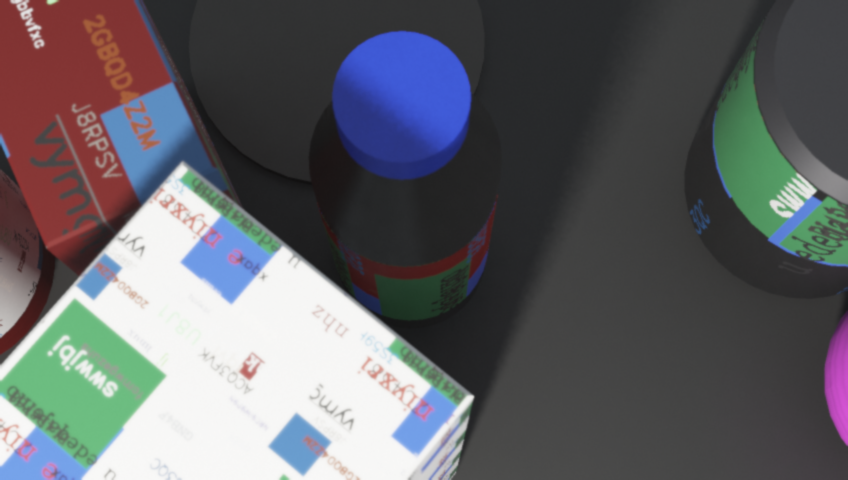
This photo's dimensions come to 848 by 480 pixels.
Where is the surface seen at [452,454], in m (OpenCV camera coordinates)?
(0.007, 0.051, 0.336)

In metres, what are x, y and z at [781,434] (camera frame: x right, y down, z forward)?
(0.112, 0.061, 0.441)

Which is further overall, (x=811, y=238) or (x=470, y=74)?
(x=470, y=74)

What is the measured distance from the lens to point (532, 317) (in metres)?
0.450

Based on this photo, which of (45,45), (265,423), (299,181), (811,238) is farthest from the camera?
(299,181)

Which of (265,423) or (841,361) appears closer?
(265,423)

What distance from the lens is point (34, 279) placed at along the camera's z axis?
1.424 feet

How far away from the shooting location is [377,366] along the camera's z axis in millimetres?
254

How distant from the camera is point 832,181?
0.347 metres

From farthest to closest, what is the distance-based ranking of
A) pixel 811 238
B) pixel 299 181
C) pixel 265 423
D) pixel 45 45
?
pixel 299 181 → pixel 811 238 → pixel 45 45 → pixel 265 423

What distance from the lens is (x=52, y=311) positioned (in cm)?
25.6

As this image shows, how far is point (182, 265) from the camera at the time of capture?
258 mm

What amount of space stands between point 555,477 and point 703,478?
1.81 inches

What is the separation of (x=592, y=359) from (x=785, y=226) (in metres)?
0.087

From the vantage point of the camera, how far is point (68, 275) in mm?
454

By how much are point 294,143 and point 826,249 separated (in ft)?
0.566

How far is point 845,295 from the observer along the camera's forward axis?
0.451 meters

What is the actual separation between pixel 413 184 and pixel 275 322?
7.6 cm

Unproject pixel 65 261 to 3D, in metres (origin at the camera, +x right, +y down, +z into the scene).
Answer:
(-0.076, 0.005, 0.298)

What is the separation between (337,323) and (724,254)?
21.4cm

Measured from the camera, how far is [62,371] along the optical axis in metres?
0.254

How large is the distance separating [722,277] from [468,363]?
3.40 inches
